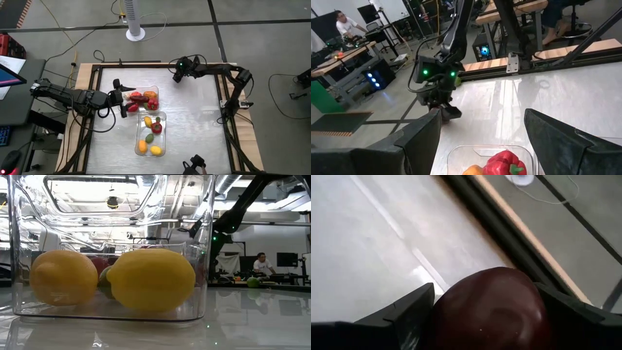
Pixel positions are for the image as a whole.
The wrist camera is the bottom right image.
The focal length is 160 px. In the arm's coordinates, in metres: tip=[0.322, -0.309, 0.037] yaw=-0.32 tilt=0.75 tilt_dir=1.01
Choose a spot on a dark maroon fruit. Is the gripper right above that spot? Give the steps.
Dark maroon fruit: at (490, 304)
Going straight down, the gripper lands at: (482, 289)
Offset right in the picture ≈ -0.006 m, ignoring height (the point only appears right of the landing spot because of the viewpoint)
Offset up in the picture ≈ -0.013 m
Picture right, in the arm's axes = (cos(yaw), sin(yaw)) = (cos(-0.32), sin(-0.32)) = (0.949, -0.315)
Picture up, in the arm's axes = (-sin(yaw), cos(yaw)) = (0.315, 0.949)
Move = offset right × picture right + offset up × picture up = -0.006 × (0.949, -0.315) + (-0.013) × (0.315, 0.949) = (-0.010, -0.010) m
Goal = tip + move = (0.322, -0.309) + (-0.010, -0.010) = (0.312, -0.319) m
Length of the move = √((-0.010)² + (-0.010)²) = 0.014 m
Lined up (within 0.02 m)? 0.014 < 0.02, so yes
